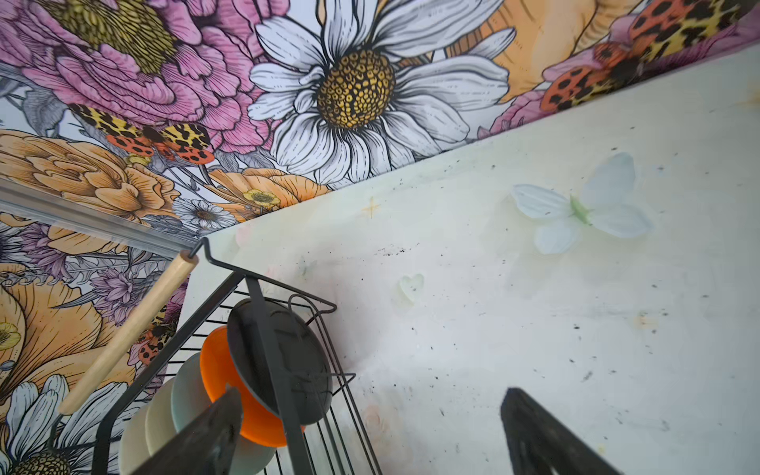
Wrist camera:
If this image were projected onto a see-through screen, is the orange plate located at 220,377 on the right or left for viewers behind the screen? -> right
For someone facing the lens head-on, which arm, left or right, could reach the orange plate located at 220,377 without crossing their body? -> right
